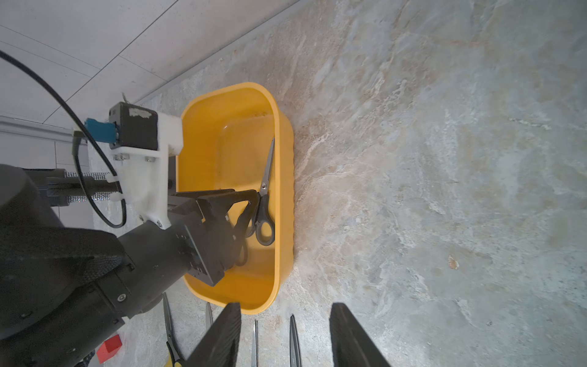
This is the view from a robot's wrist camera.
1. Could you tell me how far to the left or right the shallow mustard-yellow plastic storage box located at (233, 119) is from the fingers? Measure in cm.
Looks like 8.2 cm to the left.
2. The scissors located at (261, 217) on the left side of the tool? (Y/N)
Y
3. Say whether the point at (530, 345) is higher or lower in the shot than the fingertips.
In the shot, the point at (530, 345) appears lower than the fingertips.
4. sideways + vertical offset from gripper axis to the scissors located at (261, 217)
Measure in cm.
Shift 3.4 cm to the left and 6.6 cm down.
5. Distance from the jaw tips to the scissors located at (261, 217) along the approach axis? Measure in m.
Roughly 0.179 m ahead of the tips.
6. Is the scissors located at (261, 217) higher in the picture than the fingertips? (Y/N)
Y.
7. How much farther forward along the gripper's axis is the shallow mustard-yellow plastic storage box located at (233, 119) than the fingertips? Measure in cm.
Around 26.8 cm forward.
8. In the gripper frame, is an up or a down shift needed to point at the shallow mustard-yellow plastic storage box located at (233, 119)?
Move the gripper up.
